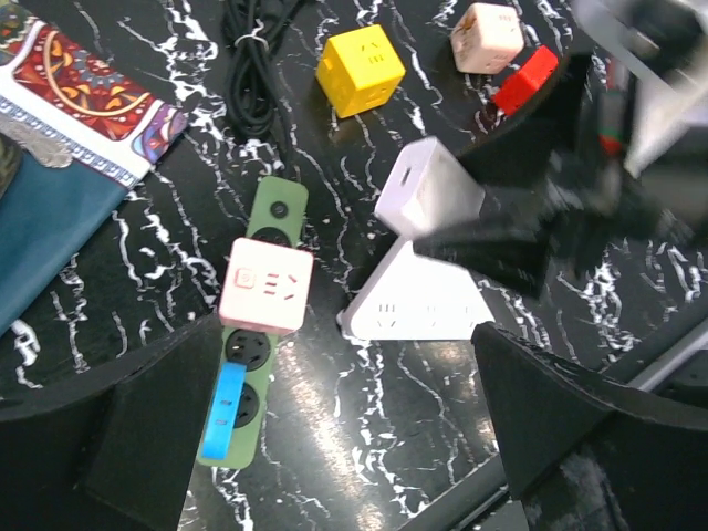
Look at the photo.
If the items were listed from top to bottom as they appear in the image, would the white triangular power strip at pixel 416,298 come after the yellow block at pixel 360,69? -> yes
With the picture turned half a revolution, where would the gripper lie relative to the green power strip at pixel 277,221, left or right? -> left
Which object has less sideways clearance from the picture's left border, the white triangular power strip at pixel 416,298 or the green power strip at pixel 277,221? -> the green power strip
